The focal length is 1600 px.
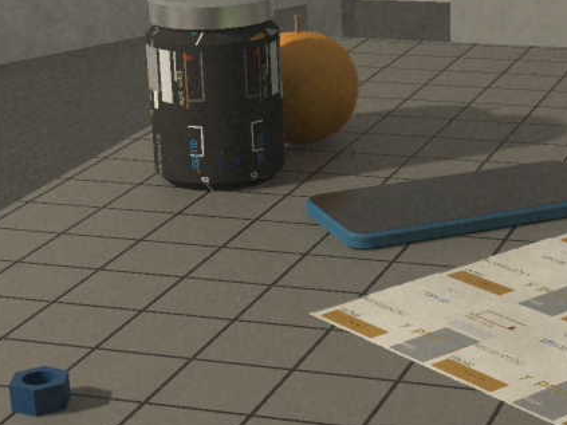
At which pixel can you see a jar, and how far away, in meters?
[215, 86], 0.797 meters

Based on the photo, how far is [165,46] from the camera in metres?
0.800

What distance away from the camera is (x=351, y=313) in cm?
64.9

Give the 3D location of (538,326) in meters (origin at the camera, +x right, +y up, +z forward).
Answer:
(0.100, -0.045, 0.625)

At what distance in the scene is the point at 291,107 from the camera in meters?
0.870

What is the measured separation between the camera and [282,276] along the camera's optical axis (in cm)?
69.4

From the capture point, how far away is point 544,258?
0.701m

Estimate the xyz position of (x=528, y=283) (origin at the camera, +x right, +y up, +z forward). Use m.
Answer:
(0.104, -0.030, 0.671)

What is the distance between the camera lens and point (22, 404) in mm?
570

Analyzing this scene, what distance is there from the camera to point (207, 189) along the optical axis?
819 mm

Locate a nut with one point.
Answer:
(39, 390)

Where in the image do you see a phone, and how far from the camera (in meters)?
[460,204], 0.754 meters

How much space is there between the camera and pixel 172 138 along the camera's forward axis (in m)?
0.814
